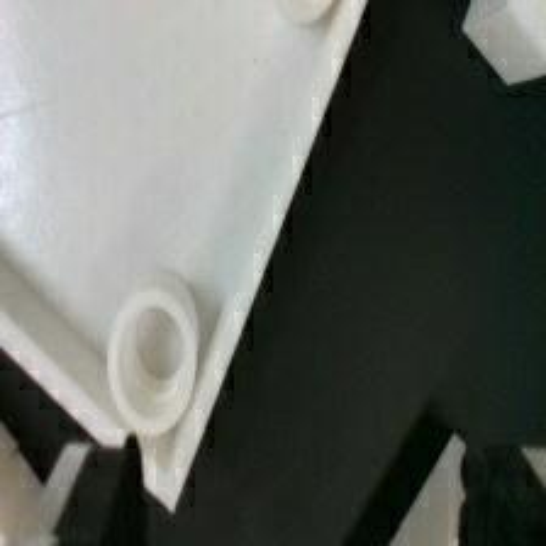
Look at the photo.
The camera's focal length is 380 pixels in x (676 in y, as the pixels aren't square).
Prompt: How far is it from the spot at pixel (98, 223) over to the round socket located at (154, 349)?
Response: 1.5 inches

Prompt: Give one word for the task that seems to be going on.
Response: Assembly

Prompt: I want to know how far the spot at pixel (347, 435) is from the spot at pixel (505, 264).
Response: 3.8 inches

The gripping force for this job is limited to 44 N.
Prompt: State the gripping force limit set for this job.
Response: The gripping force limit is 44 N.

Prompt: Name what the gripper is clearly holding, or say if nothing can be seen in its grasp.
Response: Nothing that can be seen

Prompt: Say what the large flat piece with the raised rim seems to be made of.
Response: It seems to be made of white plastic.

Prompt: Which one is closer to the lens, the spot at pixel (59, 25) or the spot at pixel (381, 145), in this image?
Response: the spot at pixel (59, 25)

